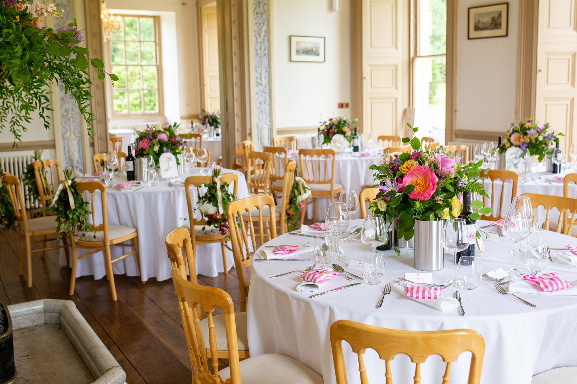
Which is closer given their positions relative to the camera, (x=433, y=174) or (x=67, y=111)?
(x=433, y=174)

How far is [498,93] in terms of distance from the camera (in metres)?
7.12

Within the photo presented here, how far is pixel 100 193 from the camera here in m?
4.49

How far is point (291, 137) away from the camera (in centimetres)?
800

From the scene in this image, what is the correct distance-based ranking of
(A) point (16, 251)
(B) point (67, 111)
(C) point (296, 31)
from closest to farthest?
(A) point (16, 251), (B) point (67, 111), (C) point (296, 31)

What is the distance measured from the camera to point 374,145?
285 inches

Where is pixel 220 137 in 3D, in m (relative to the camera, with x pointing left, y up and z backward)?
(1.14, 0.91, -9.17)

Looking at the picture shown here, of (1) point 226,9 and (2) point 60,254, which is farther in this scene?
(1) point 226,9

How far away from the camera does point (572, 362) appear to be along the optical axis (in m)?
2.04

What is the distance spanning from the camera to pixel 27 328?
3.52 m

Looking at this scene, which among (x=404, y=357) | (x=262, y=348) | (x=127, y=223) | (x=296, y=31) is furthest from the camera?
(x=296, y=31)

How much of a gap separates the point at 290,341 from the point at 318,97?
710 centimetres

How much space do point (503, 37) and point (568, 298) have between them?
5.86m

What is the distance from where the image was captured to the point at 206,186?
4235 mm

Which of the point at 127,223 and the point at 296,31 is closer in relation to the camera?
the point at 127,223

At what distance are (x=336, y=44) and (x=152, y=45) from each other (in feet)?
15.8

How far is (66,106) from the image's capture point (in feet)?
23.5

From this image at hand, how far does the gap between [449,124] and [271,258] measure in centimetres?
609

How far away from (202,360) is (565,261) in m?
1.60

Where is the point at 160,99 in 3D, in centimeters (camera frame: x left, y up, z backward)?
(282, 205, -1201)

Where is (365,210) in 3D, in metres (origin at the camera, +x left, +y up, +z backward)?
(-0.49, -0.12, -3.46)

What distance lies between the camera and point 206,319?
100 inches

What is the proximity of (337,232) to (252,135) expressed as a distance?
19.6 feet
